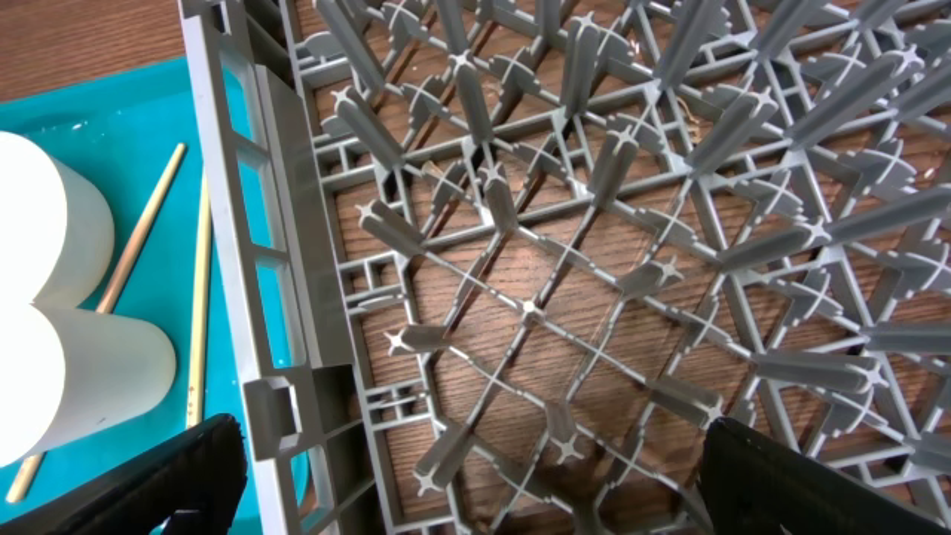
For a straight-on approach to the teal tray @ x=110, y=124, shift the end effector 0.249 m left and 0.023 m up.
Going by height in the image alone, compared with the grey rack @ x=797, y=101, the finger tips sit lower.
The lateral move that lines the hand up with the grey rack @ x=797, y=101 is 0.173 m right.
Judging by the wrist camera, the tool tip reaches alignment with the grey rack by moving up.
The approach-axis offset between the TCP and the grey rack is 0.198 m.
